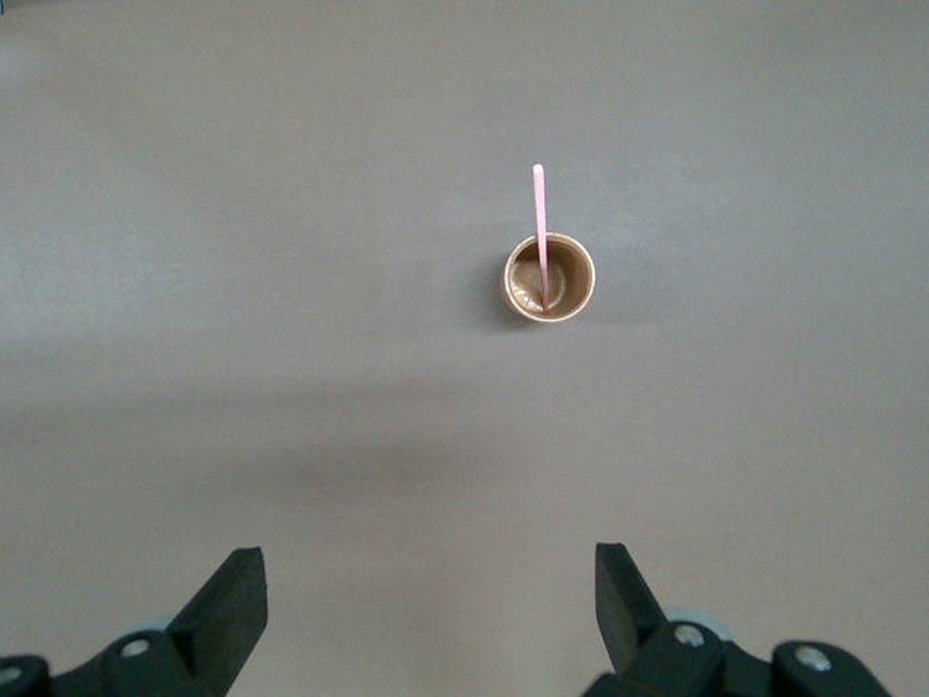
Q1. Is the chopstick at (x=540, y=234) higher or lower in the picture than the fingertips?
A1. Higher.

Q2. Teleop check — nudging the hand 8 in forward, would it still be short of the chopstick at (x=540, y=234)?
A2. Yes.

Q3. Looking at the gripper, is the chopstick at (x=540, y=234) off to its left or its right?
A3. Right.

